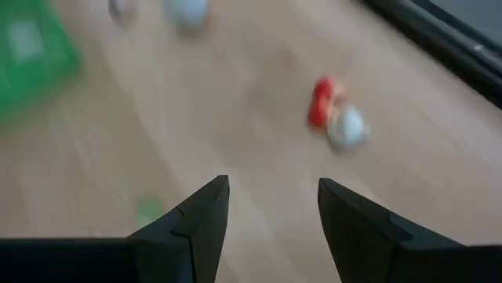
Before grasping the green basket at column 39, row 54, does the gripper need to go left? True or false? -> True
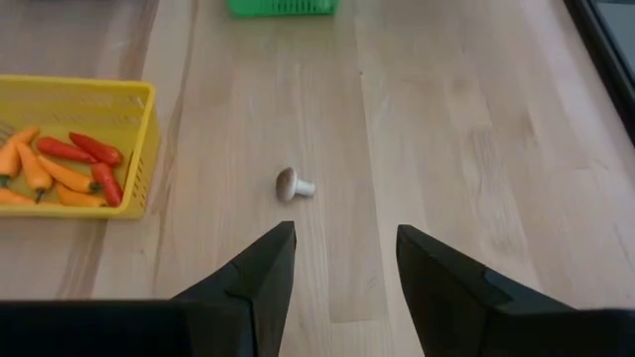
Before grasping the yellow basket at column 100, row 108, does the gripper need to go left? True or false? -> True
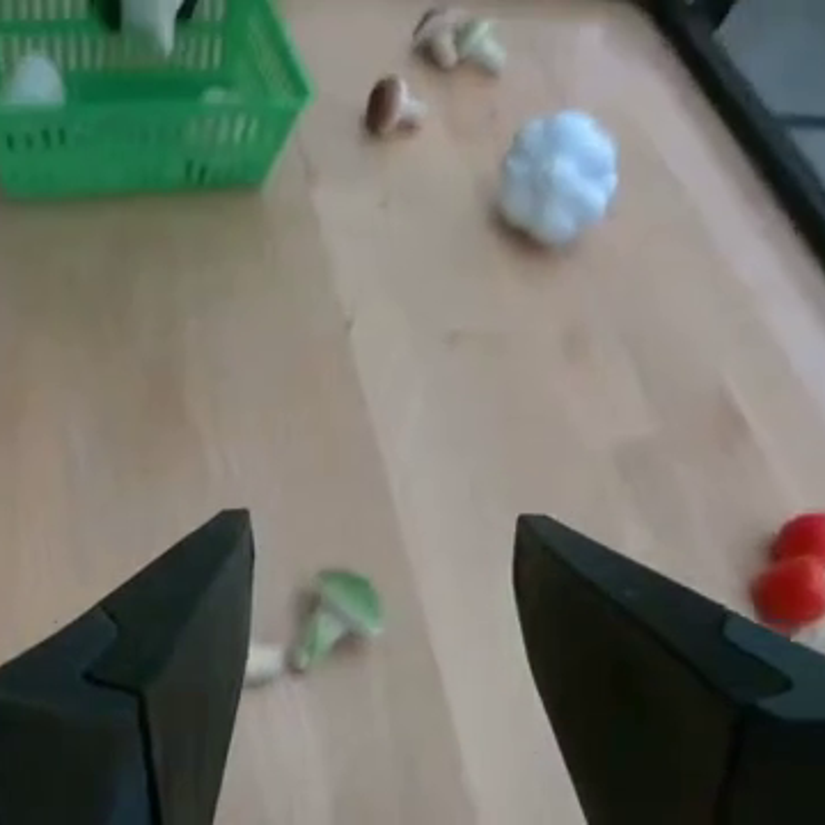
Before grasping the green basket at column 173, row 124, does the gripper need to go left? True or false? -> True
